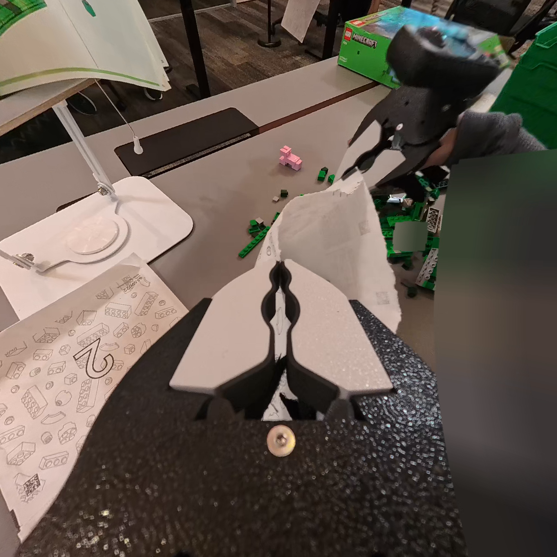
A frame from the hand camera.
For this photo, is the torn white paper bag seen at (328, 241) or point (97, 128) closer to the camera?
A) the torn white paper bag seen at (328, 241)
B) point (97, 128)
A)
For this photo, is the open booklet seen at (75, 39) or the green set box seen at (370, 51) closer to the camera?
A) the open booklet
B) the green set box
A)
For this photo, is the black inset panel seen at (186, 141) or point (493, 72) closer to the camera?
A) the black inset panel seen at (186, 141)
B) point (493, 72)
B)
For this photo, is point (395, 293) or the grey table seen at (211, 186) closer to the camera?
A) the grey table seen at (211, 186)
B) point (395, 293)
B)
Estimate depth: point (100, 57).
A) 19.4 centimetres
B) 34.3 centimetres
A)
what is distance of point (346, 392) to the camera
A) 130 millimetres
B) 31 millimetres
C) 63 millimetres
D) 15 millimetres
C)
